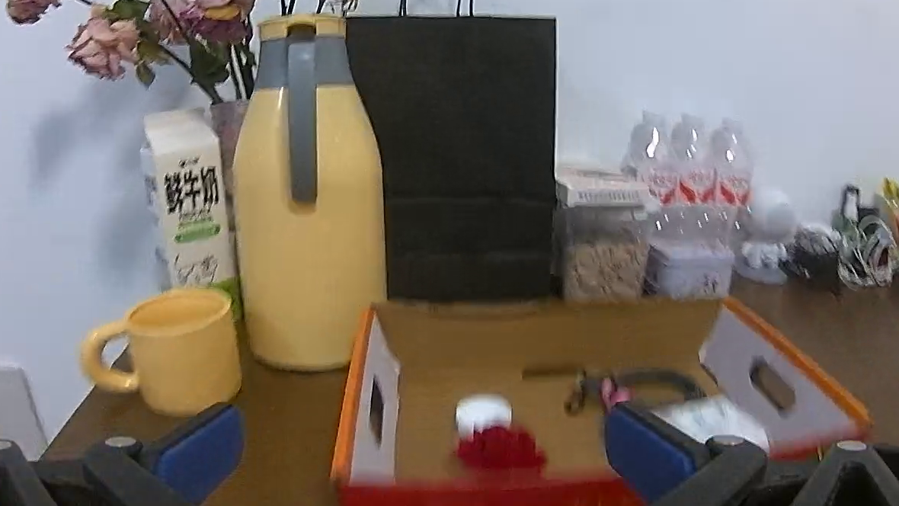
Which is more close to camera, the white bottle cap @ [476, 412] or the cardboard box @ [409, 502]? The cardboard box
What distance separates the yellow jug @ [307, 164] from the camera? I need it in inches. 16.8 in
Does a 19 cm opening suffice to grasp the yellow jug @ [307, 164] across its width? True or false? True
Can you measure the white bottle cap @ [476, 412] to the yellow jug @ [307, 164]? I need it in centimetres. 22.5 cm
